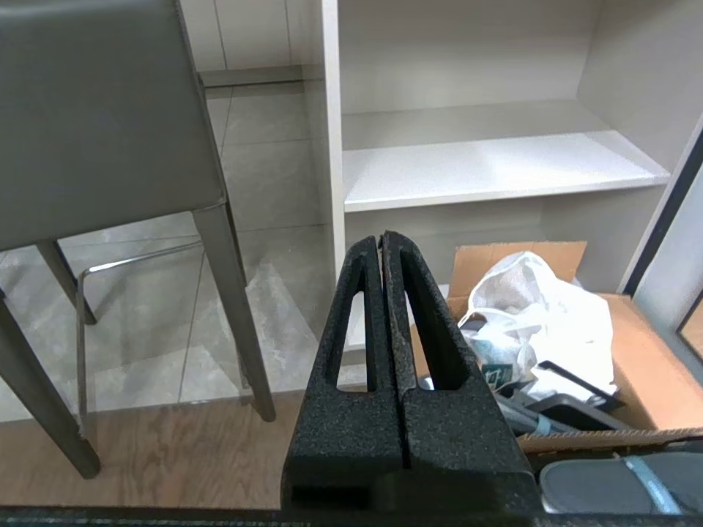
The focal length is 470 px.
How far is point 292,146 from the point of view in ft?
5.957

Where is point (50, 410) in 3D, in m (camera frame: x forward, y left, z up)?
(0.731, 0.475, -0.232)

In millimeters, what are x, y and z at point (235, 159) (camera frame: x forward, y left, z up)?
(1753, 432, 389)

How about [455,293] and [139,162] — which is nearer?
[139,162]

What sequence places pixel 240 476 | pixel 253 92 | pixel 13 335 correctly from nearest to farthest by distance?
pixel 13 335, pixel 240 476, pixel 253 92

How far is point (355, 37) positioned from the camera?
87.8 centimetres

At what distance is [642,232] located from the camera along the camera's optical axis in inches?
33.54

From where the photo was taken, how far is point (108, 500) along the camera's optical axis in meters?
0.835

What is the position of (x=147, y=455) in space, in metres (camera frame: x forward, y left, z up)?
(0.899, 0.393, -0.370)

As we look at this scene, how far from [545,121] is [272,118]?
133.4 centimetres

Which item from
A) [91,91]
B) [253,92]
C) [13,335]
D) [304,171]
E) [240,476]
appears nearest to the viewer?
[91,91]

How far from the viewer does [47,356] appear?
3.545ft

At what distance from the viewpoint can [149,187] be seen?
0.568 metres

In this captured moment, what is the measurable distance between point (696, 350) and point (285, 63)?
2.041 meters

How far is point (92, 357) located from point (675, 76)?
1267 mm

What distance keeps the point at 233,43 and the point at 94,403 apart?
1.761 m

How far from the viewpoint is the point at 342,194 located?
71.0 cm

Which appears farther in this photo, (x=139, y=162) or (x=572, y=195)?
(x=572, y=195)

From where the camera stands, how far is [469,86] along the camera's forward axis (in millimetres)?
967

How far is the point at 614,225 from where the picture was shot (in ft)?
3.043

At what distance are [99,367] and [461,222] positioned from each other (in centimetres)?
93.2

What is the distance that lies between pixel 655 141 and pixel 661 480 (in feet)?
1.765

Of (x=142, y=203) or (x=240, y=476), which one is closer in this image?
(x=142, y=203)
